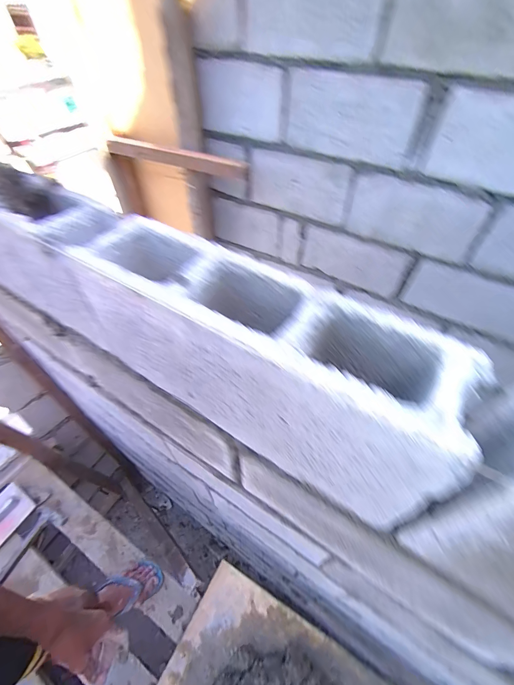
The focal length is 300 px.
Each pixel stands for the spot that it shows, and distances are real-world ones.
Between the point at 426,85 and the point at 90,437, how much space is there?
75.63 inches

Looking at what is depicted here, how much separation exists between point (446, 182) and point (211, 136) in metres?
0.910

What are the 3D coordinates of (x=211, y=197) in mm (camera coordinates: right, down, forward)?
(-200, -642, 1348)

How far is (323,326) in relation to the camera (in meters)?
0.247

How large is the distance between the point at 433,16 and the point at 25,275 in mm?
985

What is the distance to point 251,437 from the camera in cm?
34.9

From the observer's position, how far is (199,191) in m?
1.314

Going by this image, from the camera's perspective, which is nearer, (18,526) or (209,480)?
(209,480)

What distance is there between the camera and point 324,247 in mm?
1252

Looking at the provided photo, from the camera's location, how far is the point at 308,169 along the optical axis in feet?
3.661

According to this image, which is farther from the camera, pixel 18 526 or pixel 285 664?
pixel 18 526

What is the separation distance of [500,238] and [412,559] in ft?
3.098

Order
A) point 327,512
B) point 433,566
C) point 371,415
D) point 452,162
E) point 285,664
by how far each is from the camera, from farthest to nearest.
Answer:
point 452,162, point 285,664, point 327,512, point 433,566, point 371,415

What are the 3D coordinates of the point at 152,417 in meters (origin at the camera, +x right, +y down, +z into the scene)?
(-0.202, 0.145, 0.587)

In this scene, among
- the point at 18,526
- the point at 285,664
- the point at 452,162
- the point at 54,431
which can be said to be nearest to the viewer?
the point at 285,664

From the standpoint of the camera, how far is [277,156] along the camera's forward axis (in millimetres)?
1115

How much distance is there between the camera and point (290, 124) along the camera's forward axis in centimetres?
98.1

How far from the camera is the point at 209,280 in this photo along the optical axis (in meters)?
0.290

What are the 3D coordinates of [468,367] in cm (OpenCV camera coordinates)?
(15.3, 1.8, 21.9)

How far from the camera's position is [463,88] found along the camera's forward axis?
0.719 metres

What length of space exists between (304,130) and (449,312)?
0.785m

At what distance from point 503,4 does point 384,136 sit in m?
0.305

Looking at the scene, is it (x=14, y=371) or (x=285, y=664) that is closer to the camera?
(x=285, y=664)
